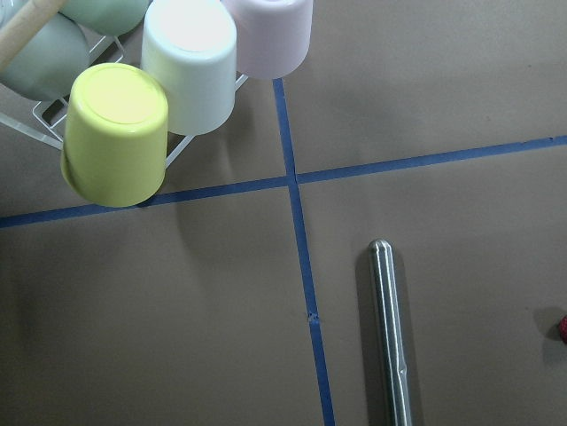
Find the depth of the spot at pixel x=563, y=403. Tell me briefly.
Roughly 0.392 m from the viewpoint.
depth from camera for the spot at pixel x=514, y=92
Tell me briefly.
Around 0.417 m.
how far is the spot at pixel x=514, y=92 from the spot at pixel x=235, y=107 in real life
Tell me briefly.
Approximately 0.283 m.
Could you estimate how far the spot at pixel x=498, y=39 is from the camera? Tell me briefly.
It's about 0.421 m away.
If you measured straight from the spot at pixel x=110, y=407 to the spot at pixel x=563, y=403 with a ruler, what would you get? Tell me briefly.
Roughly 0.430 m in a straight line.
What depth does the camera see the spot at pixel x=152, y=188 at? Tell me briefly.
Its depth is about 0.314 m.
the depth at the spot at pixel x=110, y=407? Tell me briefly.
Its depth is about 0.384 m.
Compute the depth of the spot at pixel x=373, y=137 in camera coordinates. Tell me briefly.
Depth: 0.410 m.
